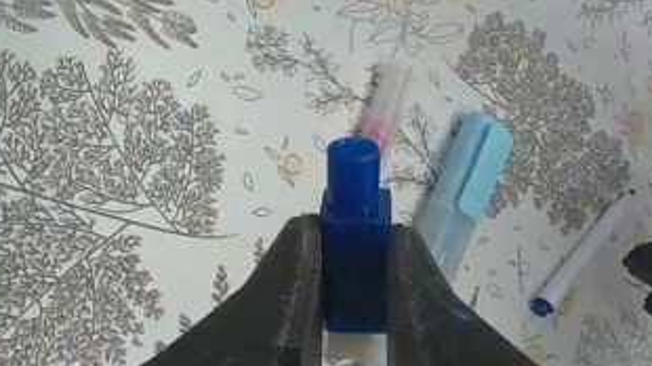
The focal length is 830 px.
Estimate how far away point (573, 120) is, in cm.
39.6
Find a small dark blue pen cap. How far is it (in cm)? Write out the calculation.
Location: (358, 205)
Endpoints: (355, 139), (355, 331)
Span in the image = 331 − 139 = 192 px
True span ≈ 3.3 cm
Depth = focal length × true span / span in the image = 830 × 3.3 / 192 = 14.3 cm
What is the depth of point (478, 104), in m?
0.362
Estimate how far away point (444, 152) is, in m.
0.351
